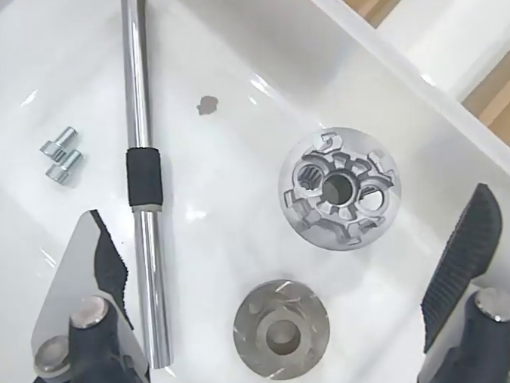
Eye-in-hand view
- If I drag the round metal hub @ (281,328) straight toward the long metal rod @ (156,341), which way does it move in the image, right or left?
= left
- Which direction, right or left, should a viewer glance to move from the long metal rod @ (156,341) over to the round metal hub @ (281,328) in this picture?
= right
